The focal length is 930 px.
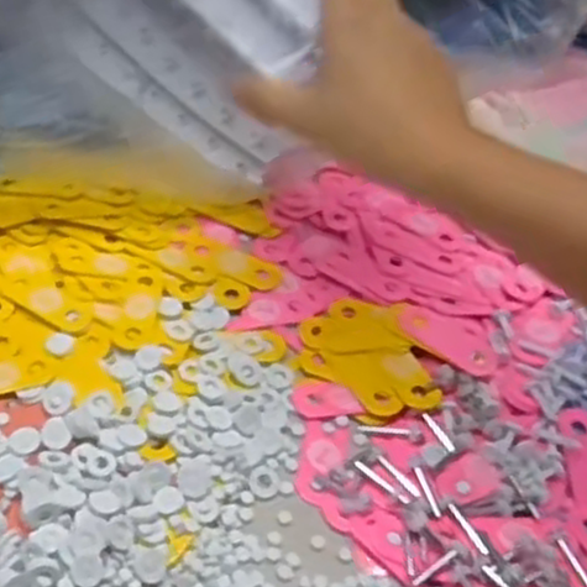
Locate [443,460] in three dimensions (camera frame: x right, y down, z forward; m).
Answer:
(0.076, 0.087, 0.511)

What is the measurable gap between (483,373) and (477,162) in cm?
15.4

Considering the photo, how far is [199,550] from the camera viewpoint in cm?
45.5

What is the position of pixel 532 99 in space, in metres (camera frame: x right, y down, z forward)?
(0.184, -0.154, 0.758)

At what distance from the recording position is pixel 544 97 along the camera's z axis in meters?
0.758

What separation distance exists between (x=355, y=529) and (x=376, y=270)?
17.9cm

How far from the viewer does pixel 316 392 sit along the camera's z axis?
534 millimetres

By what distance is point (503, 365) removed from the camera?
1.821ft

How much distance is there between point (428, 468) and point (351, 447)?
0.133 feet

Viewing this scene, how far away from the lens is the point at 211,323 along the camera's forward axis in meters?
0.553

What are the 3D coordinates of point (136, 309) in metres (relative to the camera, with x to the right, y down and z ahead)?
(-0.093, 0.009, 0.536)

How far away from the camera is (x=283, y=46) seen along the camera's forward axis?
1.738ft

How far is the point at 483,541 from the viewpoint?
477 millimetres

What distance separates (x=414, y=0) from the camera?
2.673 feet

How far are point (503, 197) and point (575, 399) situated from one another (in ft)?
0.547

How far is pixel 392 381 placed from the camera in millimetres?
539
